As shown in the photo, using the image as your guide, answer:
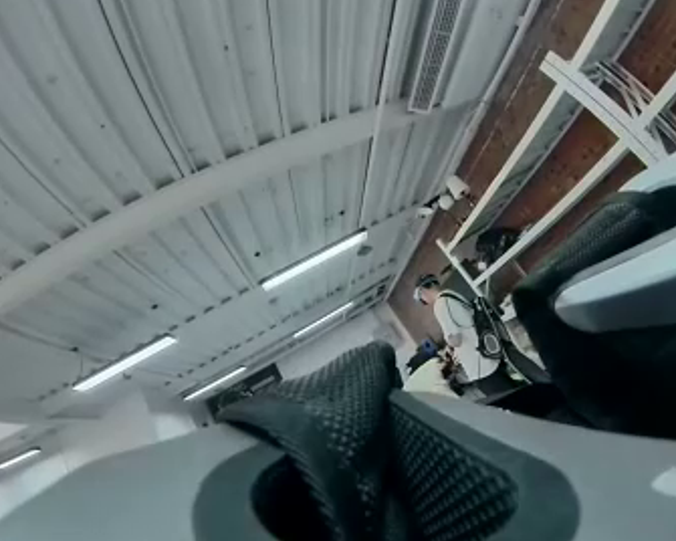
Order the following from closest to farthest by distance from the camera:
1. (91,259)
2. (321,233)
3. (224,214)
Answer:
(91,259) → (224,214) → (321,233)

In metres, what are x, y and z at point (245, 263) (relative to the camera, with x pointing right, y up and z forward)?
(-0.998, 0.068, 3.261)

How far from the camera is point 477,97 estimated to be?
2.152 m

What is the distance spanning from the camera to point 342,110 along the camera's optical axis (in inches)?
82.10

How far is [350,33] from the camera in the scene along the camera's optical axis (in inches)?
60.57

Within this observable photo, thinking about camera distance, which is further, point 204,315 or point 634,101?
point 204,315

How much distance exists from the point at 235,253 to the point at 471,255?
236.3cm

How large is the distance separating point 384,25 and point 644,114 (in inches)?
61.97

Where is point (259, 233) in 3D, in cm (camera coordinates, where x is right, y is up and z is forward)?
(-76.4, 35.4, 292.7)

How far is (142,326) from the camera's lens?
10.426ft

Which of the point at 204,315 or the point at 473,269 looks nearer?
the point at 473,269

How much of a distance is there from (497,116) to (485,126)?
0.190 meters

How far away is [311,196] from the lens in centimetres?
287.8

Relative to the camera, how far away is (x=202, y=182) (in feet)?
6.196

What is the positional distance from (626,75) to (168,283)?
3.939 meters

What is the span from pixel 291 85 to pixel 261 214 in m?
1.255

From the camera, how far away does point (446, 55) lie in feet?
5.350

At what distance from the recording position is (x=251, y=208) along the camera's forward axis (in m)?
2.563

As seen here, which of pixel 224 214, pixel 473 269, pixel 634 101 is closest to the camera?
pixel 634 101

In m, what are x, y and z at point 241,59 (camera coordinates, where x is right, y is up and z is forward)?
(-0.547, 1.116, 1.405)

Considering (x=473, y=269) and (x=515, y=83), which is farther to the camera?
(x=473, y=269)

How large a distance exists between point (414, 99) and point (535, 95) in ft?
3.206

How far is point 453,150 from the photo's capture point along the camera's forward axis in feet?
9.774
